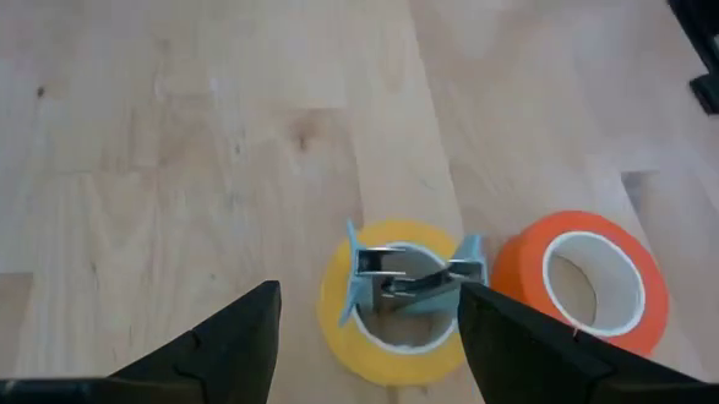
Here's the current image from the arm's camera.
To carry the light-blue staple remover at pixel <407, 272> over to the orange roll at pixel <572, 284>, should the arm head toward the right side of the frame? Yes
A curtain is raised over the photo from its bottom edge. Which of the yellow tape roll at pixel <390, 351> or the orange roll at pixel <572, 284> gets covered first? The yellow tape roll
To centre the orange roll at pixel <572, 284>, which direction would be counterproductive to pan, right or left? Left
